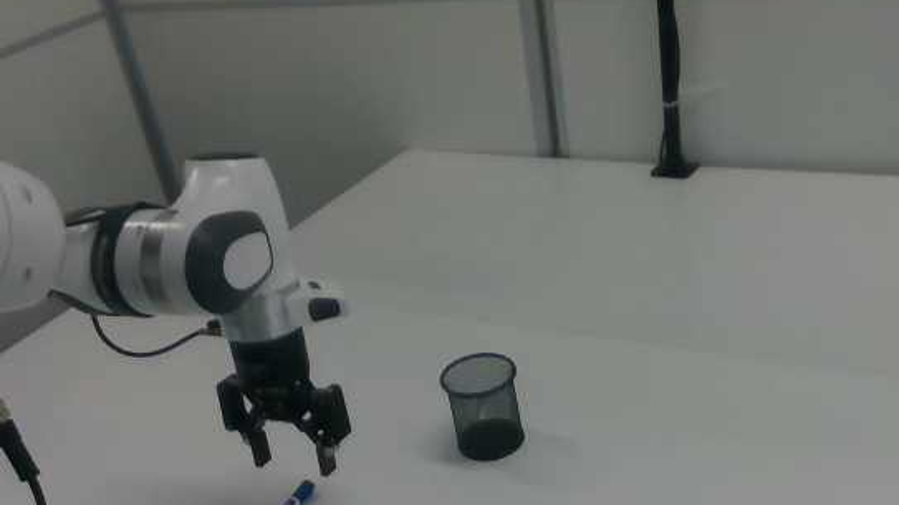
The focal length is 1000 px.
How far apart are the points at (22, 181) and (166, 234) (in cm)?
19.8
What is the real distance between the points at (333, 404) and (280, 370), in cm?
6.6
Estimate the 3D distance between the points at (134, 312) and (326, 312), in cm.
18.7
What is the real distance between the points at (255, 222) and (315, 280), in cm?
13.1
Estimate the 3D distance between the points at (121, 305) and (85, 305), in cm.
3.9
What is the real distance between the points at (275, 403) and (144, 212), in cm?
24.1
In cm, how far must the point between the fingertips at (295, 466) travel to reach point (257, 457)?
4.4
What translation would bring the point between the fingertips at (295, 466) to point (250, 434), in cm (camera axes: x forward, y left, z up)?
-1.3, 4.6, 3.6
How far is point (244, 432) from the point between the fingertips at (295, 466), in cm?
6.6
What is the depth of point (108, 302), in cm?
91.3
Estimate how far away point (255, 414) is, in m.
1.077
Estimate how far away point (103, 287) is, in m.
0.901
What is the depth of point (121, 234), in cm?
89.2
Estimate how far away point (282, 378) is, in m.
1.030
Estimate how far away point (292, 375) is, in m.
1.035
